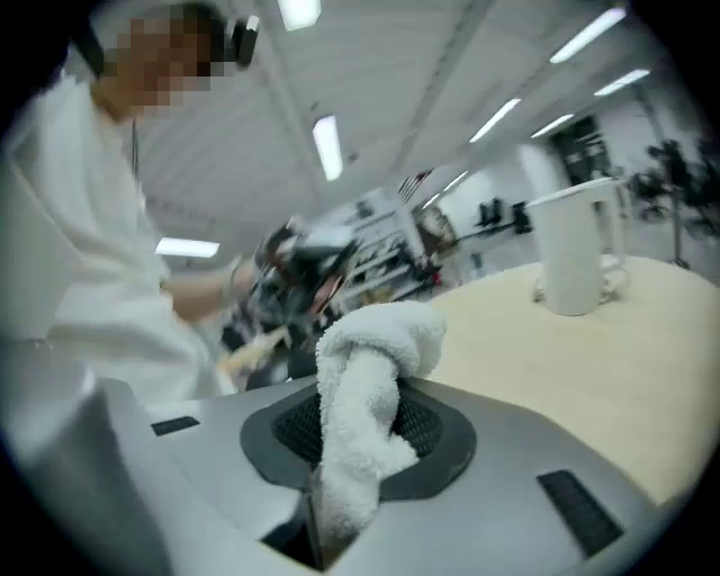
Depth of the white cloth at x=362, y=389 from the viewer? Answer: roughly 2.5 in
Could you check which is nearer to the camera, the surface at x=277, y=251 or the surface at x=384, y=375? Answer: the surface at x=384, y=375
what is distance of the surface at x=503, y=314 to the camera Answer: roughly 15.3 in
What's the distance from my viewpoint to the surface at x=386, y=348? Answer: roughly 2.9 in
Calculate the distance from the surface at x=503, y=314 to the surface at x=358, y=383. Answer: roughly 20.1 in
closer one? the surface at x=269, y=258 / the surface at x=338, y=252 Answer: the surface at x=338, y=252
